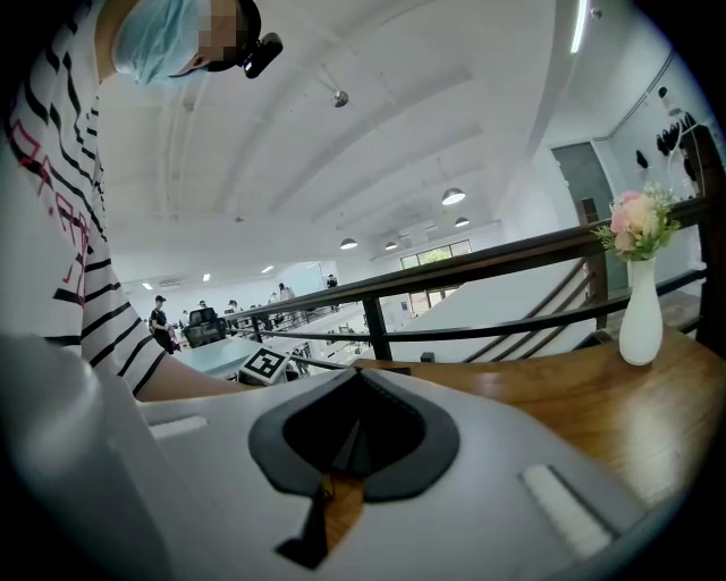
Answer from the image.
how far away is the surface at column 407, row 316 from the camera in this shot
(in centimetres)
Roughly 689.9 centimetres from the viewpoint.
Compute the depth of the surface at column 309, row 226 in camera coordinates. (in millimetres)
The depth is 6375 millimetres.
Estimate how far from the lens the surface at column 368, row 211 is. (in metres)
Maybe 6.179 metres.
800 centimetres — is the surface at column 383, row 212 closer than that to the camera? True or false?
true
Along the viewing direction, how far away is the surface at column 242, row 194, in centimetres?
Roughly 391.6 centimetres from the viewpoint.
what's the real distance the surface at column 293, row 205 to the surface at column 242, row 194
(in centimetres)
It's about 166.1 centimetres.
